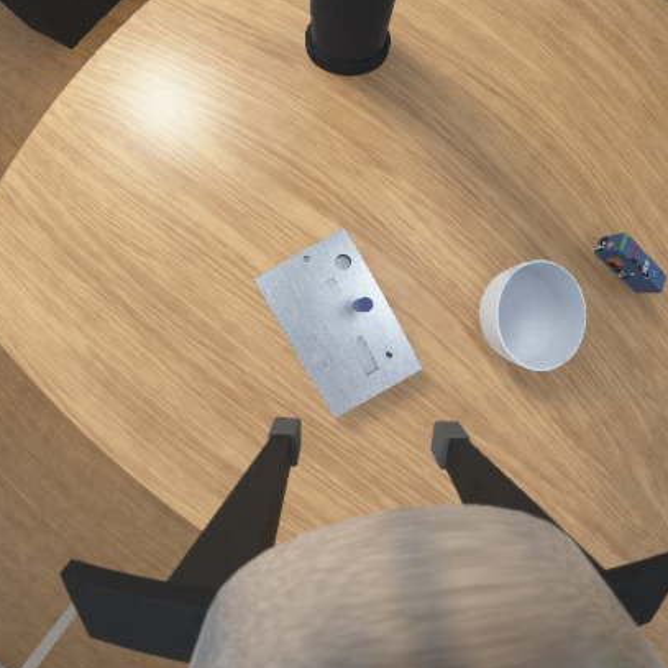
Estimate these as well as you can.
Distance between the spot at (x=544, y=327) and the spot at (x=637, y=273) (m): 0.13 m
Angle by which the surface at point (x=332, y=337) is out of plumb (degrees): 90 degrees
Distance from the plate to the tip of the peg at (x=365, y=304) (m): 0.06 m
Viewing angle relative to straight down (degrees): 4 degrees
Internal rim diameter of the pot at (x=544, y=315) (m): 0.10 m
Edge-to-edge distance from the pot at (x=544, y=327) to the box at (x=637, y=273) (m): 0.07 m
